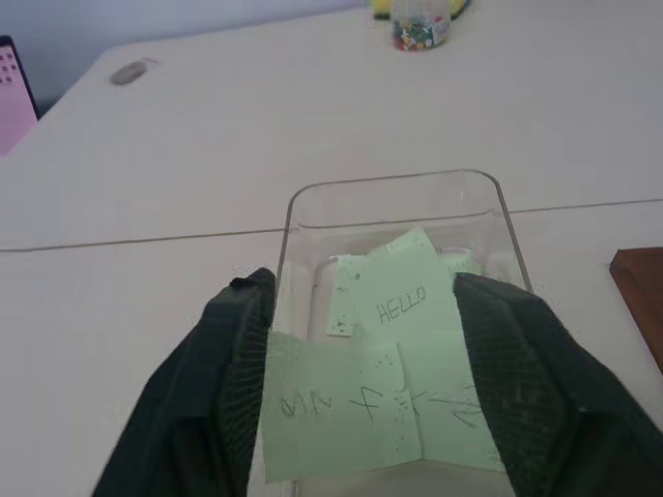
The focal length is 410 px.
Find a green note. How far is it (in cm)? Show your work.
Pixel: (337, 409)
Endpoints: (330, 344), (344, 473)
Apparent size = sqrt((344 - 330)^2 + (473 - 344)^2) = 130 px
Physical size ≈ 5.7 cm
Distance = focal length * physical size / apparent size = 410 * 5.7 / 130 = 18.0 cm
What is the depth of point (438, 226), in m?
0.247
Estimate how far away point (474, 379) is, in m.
0.092
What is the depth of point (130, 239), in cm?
29.4
